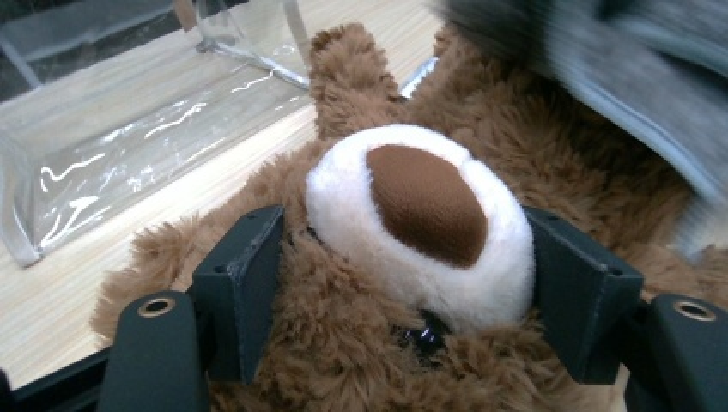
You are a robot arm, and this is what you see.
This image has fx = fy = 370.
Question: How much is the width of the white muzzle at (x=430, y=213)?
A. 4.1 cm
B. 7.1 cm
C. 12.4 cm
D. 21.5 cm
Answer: A. 4.1 cm

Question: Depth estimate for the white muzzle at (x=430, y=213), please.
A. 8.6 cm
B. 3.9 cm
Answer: A. 8.6 cm

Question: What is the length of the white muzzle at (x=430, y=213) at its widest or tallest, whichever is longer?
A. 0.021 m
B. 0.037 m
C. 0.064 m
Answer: C. 0.064 m

